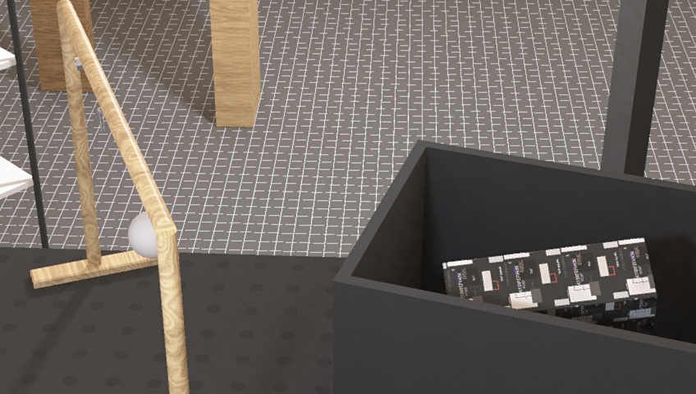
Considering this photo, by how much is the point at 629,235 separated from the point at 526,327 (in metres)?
0.300

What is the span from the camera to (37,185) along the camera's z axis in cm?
304.0

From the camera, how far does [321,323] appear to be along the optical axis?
158.2 centimetres

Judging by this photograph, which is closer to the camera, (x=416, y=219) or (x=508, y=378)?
(x=508, y=378)

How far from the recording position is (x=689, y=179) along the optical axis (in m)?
3.683

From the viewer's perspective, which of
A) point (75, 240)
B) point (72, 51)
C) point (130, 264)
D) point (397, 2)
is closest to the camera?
point (72, 51)

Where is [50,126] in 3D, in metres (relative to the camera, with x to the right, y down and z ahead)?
(-0.896, -0.211, 3.931)

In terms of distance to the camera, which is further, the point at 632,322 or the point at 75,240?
the point at 75,240

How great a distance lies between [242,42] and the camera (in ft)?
12.402

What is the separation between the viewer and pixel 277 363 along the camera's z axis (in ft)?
4.979

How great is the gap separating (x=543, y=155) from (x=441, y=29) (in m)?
0.917

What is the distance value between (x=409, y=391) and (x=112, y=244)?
218.4 cm

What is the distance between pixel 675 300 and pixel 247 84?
2.489 metres

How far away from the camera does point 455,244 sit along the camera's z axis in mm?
1557

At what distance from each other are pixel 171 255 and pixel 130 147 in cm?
14.5

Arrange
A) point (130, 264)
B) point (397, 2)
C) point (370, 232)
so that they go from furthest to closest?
point (397, 2)
point (130, 264)
point (370, 232)

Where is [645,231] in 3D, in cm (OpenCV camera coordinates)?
(33.4, 3.9, 146.5)

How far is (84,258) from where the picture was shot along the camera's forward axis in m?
1.700

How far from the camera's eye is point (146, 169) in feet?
3.799

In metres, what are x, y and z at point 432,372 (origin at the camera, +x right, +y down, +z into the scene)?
(0.084, 0.173, 1.292)

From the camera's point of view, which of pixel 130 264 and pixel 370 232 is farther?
pixel 130 264

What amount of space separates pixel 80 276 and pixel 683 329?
74.2 cm

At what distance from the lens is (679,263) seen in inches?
57.94
